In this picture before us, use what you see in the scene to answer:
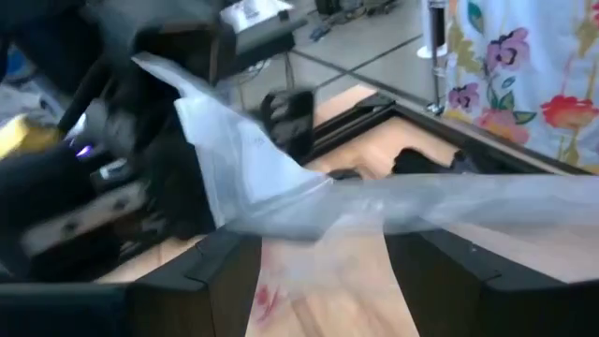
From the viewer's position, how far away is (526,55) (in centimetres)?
110.4

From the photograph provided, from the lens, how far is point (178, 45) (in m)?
0.152

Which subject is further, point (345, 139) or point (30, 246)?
point (345, 139)

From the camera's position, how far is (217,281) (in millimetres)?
62

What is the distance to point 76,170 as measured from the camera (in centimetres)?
12.5

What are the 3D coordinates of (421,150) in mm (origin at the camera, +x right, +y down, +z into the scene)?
(206, -29, 499)

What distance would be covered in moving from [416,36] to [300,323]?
11.181 ft

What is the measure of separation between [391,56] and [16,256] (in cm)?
320.0

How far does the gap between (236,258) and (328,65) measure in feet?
11.064

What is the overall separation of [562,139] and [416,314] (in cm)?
141.4

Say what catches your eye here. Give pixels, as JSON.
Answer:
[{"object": "bag", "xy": [374, 206]}]

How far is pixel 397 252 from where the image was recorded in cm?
9.5

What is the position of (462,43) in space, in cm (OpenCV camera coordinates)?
(73.0, -54.7, 132.3)

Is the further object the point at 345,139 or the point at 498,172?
the point at 345,139

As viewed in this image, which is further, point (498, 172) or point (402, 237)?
point (498, 172)

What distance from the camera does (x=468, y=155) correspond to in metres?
0.408

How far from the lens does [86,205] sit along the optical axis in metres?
0.132

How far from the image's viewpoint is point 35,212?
11.5 centimetres
